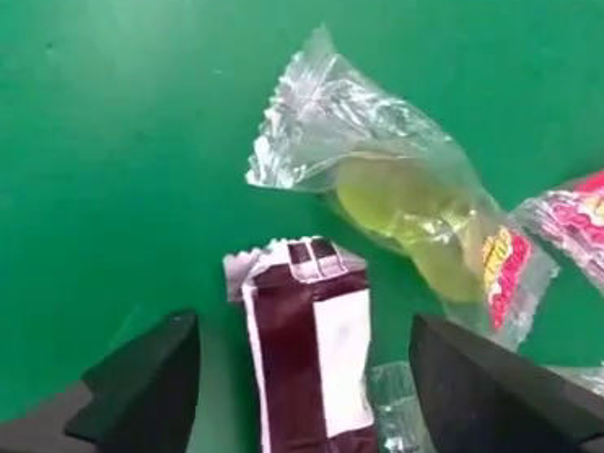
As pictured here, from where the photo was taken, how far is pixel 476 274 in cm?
11.5

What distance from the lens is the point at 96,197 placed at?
98mm

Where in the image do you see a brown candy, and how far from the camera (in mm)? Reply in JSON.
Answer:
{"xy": [310, 380], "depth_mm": 104}

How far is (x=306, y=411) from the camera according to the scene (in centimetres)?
10.5

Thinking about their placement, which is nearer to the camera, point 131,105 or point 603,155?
point 131,105

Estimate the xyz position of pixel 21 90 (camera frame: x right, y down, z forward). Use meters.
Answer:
(-0.050, -0.024, 0.091)

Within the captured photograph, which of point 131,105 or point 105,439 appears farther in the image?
point 131,105

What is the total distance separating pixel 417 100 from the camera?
0.120 meters

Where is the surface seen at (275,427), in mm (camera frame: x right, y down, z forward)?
(-5, 40, 104)

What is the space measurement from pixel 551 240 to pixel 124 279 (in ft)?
0.328

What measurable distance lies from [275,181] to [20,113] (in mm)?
49

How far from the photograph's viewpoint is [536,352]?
0.472 feet

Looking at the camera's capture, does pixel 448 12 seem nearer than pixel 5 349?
No

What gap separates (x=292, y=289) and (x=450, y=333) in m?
0.029

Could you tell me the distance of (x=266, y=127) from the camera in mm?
107

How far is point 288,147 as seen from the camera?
10.8 centimetres

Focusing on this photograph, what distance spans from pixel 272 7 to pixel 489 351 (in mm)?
75

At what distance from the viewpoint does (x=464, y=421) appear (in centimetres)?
8.5
